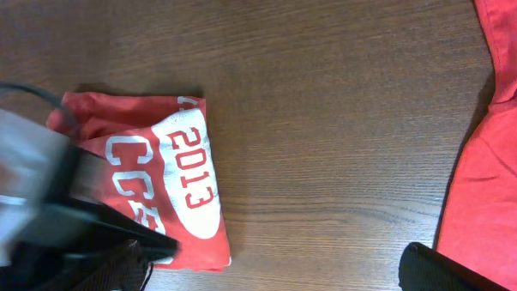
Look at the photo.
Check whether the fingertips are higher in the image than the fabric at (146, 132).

no

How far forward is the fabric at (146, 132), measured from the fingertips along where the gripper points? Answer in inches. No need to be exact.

~7 in

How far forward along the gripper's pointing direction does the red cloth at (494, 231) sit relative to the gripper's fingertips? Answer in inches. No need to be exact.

~5 in

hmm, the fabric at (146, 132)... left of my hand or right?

left

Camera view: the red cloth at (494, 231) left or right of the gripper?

right

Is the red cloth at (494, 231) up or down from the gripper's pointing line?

down

